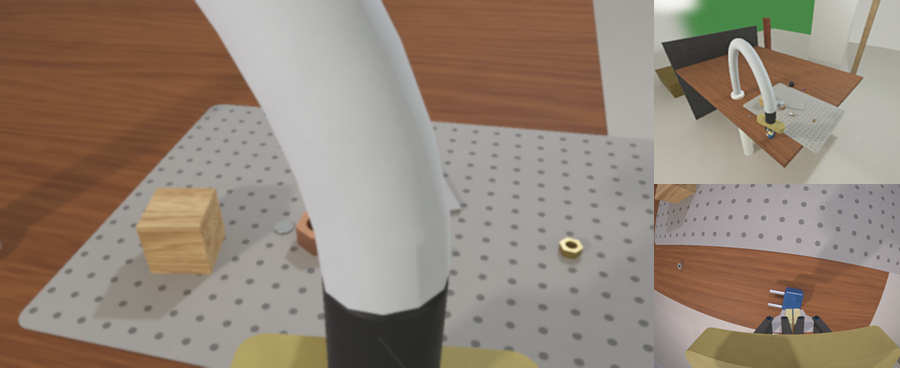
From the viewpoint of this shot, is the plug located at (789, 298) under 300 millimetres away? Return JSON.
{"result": true}
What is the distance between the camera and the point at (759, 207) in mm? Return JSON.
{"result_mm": 139}
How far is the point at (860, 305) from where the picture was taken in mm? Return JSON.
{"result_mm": 152}
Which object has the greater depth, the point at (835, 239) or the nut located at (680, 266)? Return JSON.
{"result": "nut located at (680, 266)"}
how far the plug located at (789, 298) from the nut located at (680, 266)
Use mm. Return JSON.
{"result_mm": 193}
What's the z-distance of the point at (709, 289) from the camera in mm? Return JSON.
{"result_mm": 178}
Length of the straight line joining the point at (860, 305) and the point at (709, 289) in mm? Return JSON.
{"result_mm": 235}
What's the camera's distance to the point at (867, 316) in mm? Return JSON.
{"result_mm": 155}
